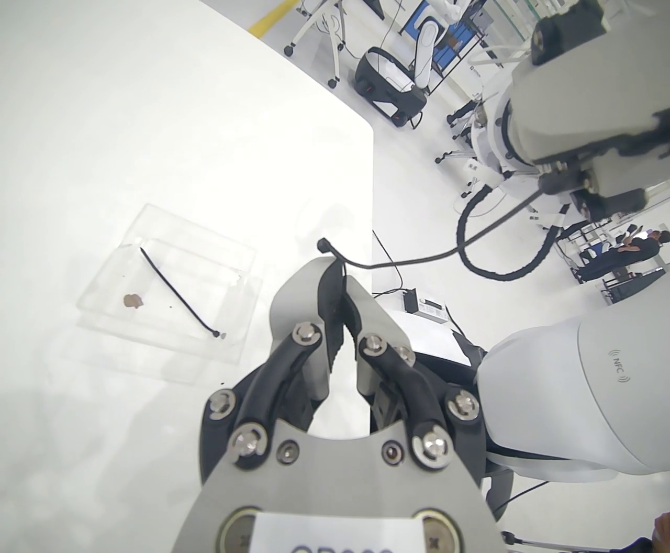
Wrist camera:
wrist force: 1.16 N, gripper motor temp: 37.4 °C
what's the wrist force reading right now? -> the wrist force is reading 1.16 N.
How far away from the viewer does the spot at (158, 131) sit? No need to be exact. -> 27 cm
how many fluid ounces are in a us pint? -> there are 16 us fluid ounces in a us pint.
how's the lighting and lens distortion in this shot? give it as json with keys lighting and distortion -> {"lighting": "bright", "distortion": "wide-angle"}
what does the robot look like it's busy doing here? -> handling thin black cables or ties
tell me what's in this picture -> a robot gripper holds a thin black cord-like piece by a white table with a clear plastic tray on it, with more robot gear and people in the bright room behind.
